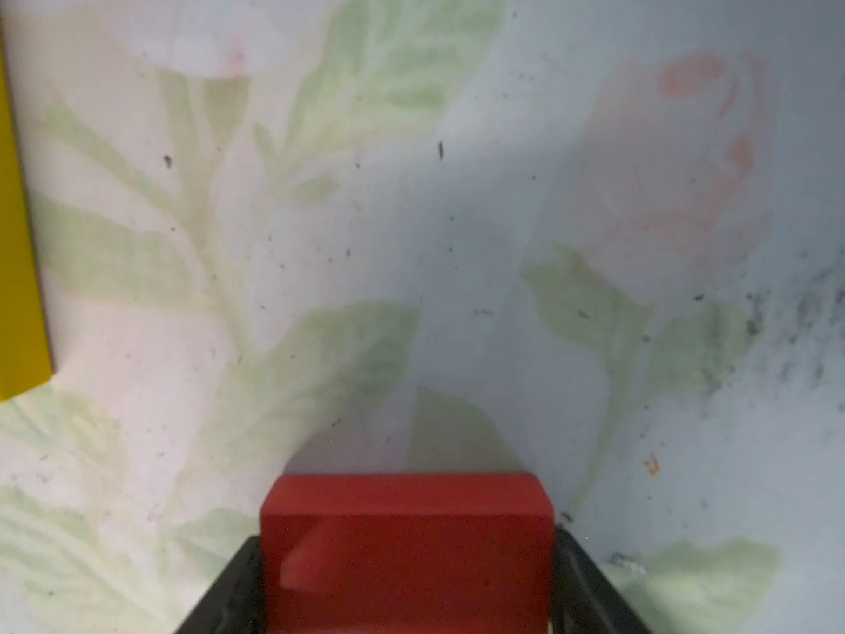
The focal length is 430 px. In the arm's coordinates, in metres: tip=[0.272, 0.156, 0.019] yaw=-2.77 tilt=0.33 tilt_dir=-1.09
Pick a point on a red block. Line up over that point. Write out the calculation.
Red block: at (406, 577)
Going straight down, the gripper lands at: (394, 545)
Offset right in the picture ≈ 0.003 m
Offset up in the picture ≈ 0.001 m
Picture right, in the arm's axes = (cos(yaw), sin(yaw)) = (cos(-2.77), sin(-2.77)) = (-0.932, -0.363)
Picture up, in the arm's axes = (-sin(yaw), cos(yaw)) = (0.363, -0.932)
Move = offset right * picture right + offset up * picture up = 0.003 * (-0.932, -0.363) + 0.001 * (0.363, -0.932) = (-0.002, -0.002) m
New position = tip + move = (0.272, 0.156) + (-0.002, -0.002) = (0.270, 0.154) m
Length of the move = sqrt((-0.002)^2 + (-0.002)^2) = 0.003 m
Lined up before the move (within 0.02 m)? 0.003 < 0.02, so yes
